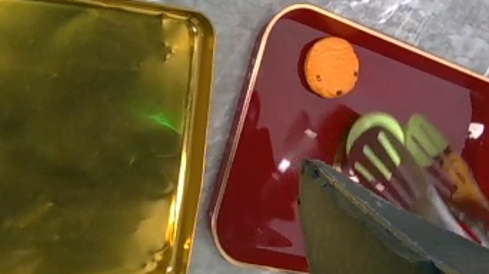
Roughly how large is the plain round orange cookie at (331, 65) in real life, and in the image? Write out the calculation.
True size ≈ 4.0 cm
Edge pixels: (331, 37), (331, 97)
Size in the image = 97 − 37 = 60 px
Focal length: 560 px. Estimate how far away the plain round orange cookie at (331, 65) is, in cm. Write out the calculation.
Depth = focal length × true size ÷ size in the image = 560 × 4.0 ÷ 60 = 37.3 cm
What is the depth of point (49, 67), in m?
0.308
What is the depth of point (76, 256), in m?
0.324
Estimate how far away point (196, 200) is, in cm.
34.3
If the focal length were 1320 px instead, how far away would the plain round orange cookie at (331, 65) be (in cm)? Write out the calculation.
Depth = focal length × true size ÷ size in the image = 1320 × 4.0 ÷ 60 = 88.0 cm
